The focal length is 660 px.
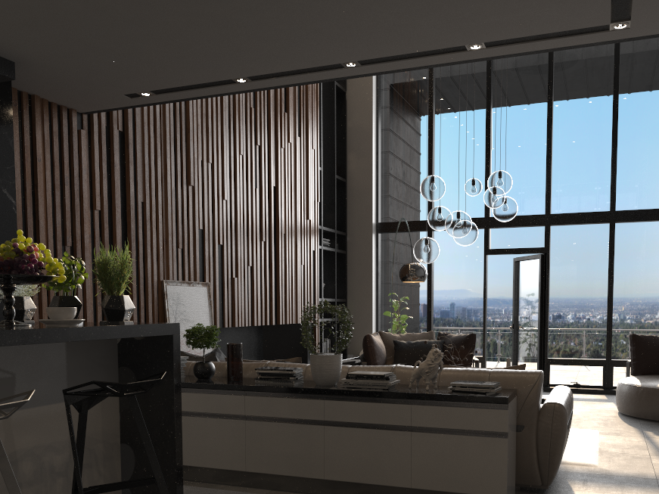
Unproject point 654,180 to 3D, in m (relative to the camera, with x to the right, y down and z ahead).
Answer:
(4.39, -0.89, 9.11)

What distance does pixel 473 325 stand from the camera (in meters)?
9.88

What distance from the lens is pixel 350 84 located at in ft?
35.0

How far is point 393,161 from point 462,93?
4.58ft

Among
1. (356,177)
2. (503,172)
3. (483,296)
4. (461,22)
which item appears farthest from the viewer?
(356,177)

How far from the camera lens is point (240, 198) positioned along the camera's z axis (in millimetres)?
7199

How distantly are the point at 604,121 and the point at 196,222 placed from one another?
6.09 meters

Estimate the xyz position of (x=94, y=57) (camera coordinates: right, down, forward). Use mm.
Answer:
(-1338, -1066, 4056)

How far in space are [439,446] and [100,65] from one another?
303cm

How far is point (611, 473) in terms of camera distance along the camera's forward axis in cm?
458

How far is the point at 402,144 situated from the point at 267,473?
717 centimetres

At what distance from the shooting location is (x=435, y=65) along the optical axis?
4.14 metres

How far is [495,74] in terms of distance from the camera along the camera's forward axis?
33.1ft

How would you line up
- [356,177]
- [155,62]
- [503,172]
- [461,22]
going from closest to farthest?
[461,22]
[155,62]
[503,172]
[356,177]

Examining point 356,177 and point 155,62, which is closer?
point 155,62

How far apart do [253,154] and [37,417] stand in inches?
208

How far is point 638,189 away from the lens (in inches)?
361

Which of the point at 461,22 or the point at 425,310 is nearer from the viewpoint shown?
the point at 461,22

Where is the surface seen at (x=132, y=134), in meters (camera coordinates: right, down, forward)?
(-1.59, -0.89, 5.62)

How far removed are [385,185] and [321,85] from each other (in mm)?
1815

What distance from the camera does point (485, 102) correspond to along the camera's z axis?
398 inches

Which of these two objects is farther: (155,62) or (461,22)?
(155,62)

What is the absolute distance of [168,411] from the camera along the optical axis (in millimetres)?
2808
